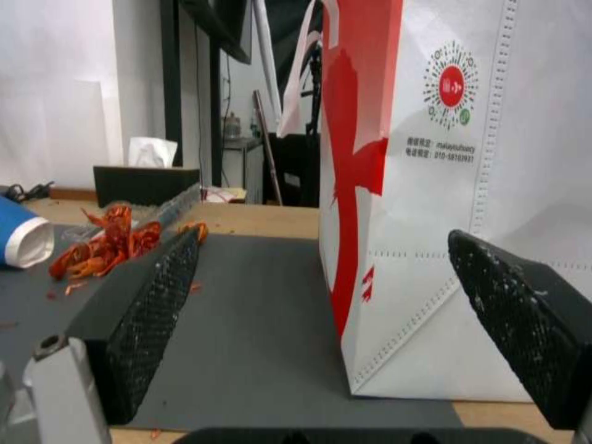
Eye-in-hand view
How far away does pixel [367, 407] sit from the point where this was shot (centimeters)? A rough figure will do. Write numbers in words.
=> twenty-five centimetres
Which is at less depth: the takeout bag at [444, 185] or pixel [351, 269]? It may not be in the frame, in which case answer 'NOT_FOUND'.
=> the takeout bag at [444, 185]
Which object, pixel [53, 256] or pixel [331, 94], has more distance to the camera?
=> pixel [53, 256]
